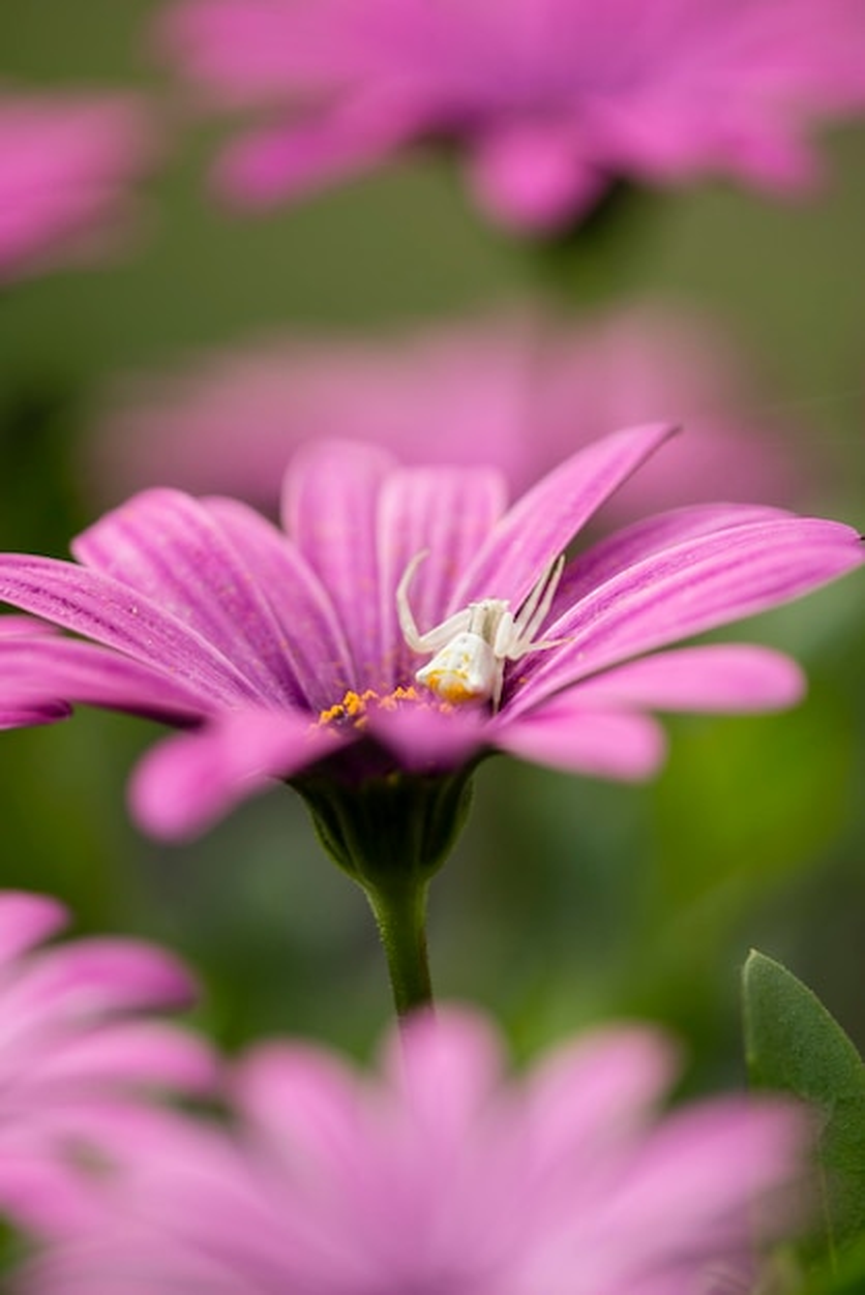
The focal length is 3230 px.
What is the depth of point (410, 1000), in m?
0.158
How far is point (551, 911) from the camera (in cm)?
26.8
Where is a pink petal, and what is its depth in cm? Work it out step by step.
Location: (342, 540)
Endpoints: (325, 443), (371, 687)
Size in pixels = √((371 - 325)² + (687 - 443)²) = 248 px
Actual size ≈ 1.4 cm
Depth = focal length × actual size / size in pixels = 3230 × 1.4 / 248 = 18.2 cm
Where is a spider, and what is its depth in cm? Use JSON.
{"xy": [479, 638], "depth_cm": 16.9}
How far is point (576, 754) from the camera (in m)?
0.141
